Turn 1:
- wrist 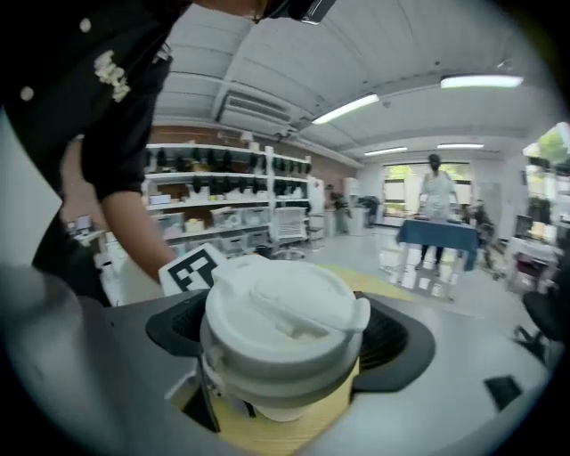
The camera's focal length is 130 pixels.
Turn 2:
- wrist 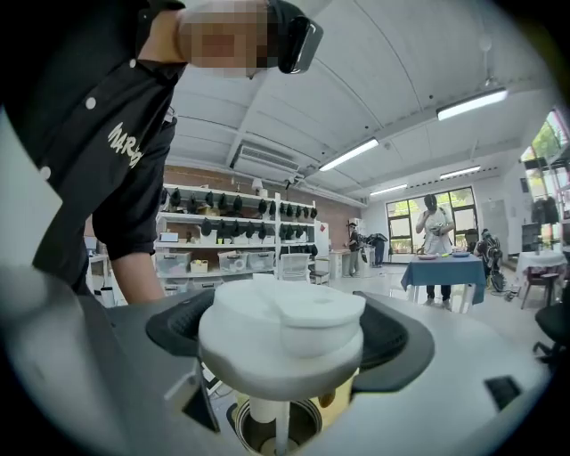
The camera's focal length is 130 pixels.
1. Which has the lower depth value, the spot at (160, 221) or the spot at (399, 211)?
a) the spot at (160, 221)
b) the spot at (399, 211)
a) the spot at (160, 221)
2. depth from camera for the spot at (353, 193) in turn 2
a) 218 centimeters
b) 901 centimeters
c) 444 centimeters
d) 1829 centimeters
c) 444 centimeters
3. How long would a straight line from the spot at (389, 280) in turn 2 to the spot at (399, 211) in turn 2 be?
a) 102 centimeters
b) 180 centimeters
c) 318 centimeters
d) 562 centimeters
c) 318 centimeters
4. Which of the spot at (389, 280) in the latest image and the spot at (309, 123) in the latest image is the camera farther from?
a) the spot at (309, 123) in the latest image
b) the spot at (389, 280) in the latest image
b) the spot at (389, 280) in the latest image
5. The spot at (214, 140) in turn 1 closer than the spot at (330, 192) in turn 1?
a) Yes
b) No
a) Yes
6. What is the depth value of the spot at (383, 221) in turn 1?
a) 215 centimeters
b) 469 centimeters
b) 469 centimeters
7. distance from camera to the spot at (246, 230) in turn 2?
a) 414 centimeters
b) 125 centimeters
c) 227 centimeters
c) 227 centimeters
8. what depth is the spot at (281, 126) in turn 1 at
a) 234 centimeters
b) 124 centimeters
a) 234 centimeters
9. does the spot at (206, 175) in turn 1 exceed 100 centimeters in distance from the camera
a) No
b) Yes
b) Yes
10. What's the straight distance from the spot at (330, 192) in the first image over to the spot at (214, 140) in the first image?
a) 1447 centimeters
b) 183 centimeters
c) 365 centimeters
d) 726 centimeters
c) 365 centimeters
